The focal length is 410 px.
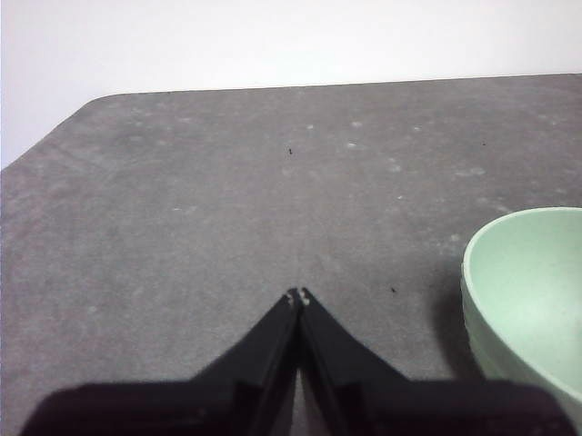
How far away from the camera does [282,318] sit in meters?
0.107

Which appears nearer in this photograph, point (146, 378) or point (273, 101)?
point (146, 378)

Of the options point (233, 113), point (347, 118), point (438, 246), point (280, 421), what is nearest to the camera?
point (280, 421)

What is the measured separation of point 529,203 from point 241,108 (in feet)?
1.505

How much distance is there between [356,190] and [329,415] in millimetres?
370

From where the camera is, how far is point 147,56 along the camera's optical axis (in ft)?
2.421

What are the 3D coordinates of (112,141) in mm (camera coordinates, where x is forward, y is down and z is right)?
(580, -108, -260)

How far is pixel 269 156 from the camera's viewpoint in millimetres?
519

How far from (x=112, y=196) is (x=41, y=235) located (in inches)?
3.19

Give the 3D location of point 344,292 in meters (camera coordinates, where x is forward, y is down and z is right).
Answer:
(0.310, 0.055, 0.035)

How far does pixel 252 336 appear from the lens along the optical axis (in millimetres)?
97

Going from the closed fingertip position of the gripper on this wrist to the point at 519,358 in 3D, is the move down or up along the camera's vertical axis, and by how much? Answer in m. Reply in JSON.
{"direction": "down", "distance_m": 0.029}

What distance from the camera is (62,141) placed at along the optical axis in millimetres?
588

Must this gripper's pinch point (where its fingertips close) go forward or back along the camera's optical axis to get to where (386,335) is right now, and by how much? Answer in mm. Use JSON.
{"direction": "forward", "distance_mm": 142}

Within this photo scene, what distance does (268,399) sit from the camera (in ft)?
0.264

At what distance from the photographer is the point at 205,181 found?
1.542ft

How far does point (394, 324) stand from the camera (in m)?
0.282

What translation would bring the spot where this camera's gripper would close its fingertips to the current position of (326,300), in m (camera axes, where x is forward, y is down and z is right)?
(0.171, 0.033, 0.021)

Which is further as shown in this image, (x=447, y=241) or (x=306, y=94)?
(x=306, y=94)

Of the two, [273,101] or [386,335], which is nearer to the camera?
[386,335]

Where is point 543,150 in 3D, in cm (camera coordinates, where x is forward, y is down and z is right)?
(50.0, -8.2, 29.6)

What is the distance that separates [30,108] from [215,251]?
2.082 feet

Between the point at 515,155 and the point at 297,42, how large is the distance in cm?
43.0

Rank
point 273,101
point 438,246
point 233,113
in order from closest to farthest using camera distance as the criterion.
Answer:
point 438,246 → point 233,113 → point 273,101

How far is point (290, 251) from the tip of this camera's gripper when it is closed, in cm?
22.3

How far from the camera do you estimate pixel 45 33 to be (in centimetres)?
70.7

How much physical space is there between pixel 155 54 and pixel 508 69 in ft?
2.132
